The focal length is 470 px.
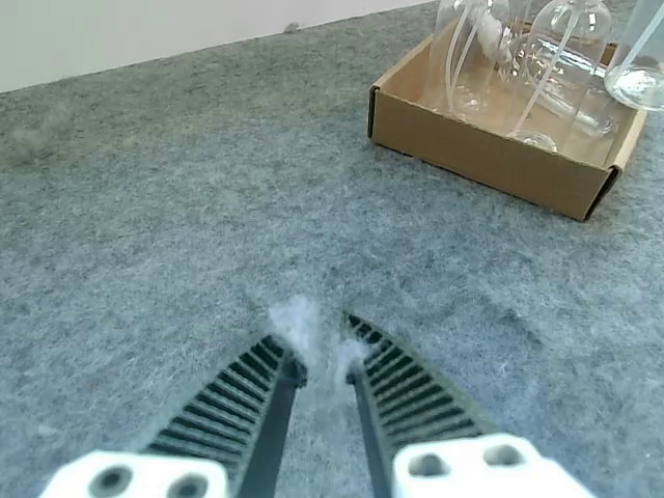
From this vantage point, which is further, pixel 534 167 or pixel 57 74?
pixel 57 74

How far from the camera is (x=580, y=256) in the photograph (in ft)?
0.83

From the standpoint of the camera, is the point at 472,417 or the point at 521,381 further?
the point at 521,381

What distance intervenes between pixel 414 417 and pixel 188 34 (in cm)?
40.3

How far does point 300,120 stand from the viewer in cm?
34.4

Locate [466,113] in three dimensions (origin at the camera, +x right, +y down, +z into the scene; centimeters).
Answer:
(9.9, -9.9, 34.3)

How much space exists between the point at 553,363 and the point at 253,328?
0.455ft

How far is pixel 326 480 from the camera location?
180mm

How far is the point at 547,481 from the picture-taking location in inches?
2.95

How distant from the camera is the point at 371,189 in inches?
11.49

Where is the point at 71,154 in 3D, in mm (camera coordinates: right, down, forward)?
(-175, -64, 317)

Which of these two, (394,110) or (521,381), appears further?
(394,110)

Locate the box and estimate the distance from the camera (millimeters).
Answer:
[489,156], 276 millimeters

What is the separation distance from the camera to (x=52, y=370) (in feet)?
0.69

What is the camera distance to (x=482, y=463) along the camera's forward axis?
3.13 inches

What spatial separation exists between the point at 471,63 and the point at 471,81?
0.03 meters

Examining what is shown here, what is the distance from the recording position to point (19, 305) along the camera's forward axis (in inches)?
9.25

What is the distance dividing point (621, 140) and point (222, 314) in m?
0.24
